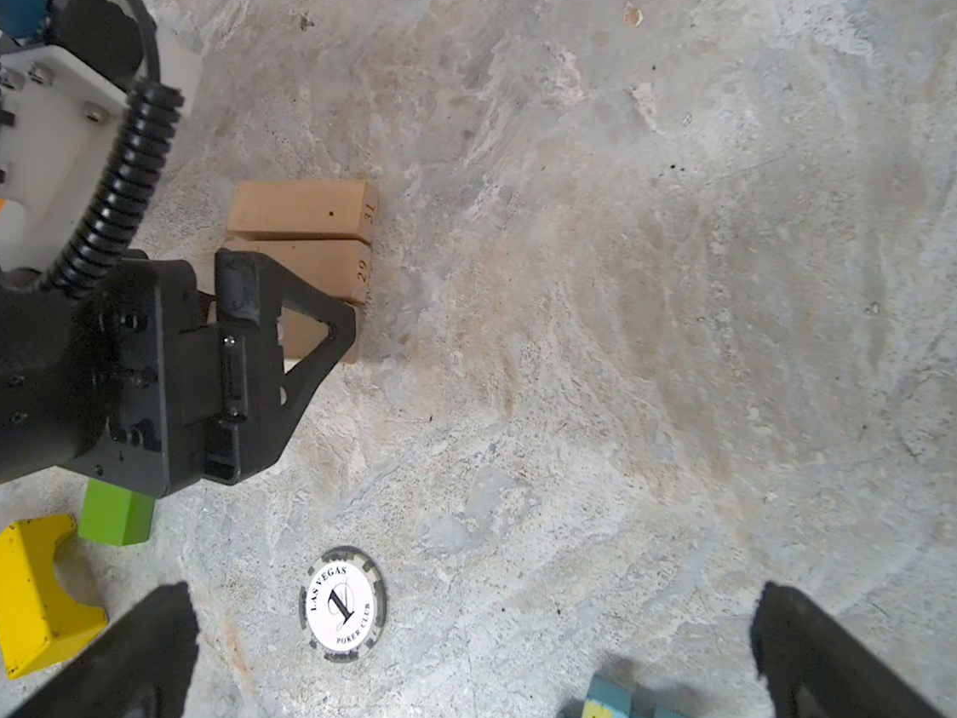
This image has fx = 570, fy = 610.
How much should the end effector move right or left, up or down, and forward or back to get to the yellow block at 48,627?
Travel 184 mm left, 150 mm down and 105 mm forward.

